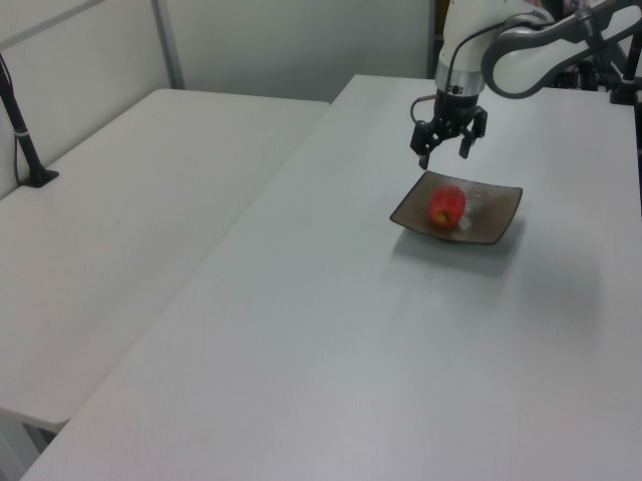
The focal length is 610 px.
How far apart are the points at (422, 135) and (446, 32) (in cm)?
18.8
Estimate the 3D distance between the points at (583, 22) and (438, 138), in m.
0.34
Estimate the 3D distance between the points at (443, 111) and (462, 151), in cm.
14.3
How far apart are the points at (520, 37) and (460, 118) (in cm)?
21.7
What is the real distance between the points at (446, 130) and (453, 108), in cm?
5.5
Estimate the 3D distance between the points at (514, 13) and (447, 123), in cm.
22.8
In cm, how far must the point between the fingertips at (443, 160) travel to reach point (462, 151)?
4.4
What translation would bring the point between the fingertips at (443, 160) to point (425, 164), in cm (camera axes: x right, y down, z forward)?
-4.1, 1.2, -3.0
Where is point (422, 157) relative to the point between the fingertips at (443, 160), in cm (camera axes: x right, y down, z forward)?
-4.8, 0.0, -4.1
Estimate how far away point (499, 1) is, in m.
0.95
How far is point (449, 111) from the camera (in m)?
1.08
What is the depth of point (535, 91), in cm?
92.8
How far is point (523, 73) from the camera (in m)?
0.90
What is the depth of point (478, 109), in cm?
115.1
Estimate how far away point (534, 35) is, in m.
0.89
